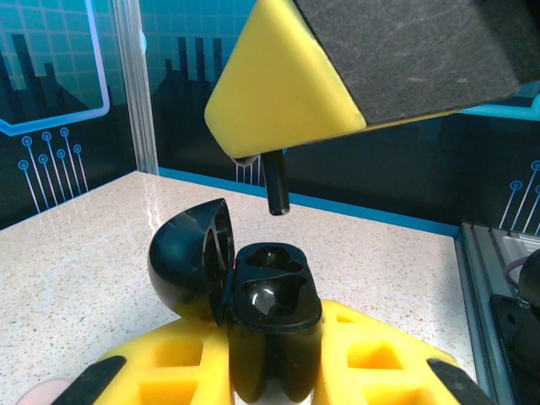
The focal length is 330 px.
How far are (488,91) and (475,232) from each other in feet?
2.01

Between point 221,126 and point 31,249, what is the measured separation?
54.8 centimetres

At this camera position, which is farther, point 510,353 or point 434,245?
point 434,245

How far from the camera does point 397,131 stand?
597mm

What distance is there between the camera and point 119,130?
2.502 feet

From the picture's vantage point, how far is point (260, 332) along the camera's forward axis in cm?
6.1

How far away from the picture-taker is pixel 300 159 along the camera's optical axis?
0.69 m

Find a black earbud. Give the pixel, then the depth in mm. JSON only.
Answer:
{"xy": [276, 180], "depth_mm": 89}

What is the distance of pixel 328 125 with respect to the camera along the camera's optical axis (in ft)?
0.23

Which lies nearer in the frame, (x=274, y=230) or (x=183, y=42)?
(x=274, y=230)

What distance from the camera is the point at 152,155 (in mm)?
825

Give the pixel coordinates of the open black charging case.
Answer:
[272, 313]

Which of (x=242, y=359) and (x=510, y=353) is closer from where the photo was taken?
(x=242, y=359)

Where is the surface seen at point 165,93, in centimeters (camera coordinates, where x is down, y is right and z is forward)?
(-25.2, -24.1, 75.8)

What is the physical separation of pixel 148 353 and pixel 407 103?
7.1cm

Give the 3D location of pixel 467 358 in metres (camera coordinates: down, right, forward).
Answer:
(0.165, 0.209, 0.344)

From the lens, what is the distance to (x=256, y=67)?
2.83 inches

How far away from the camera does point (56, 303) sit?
1.305ft

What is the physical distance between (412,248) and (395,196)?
144 millimetres
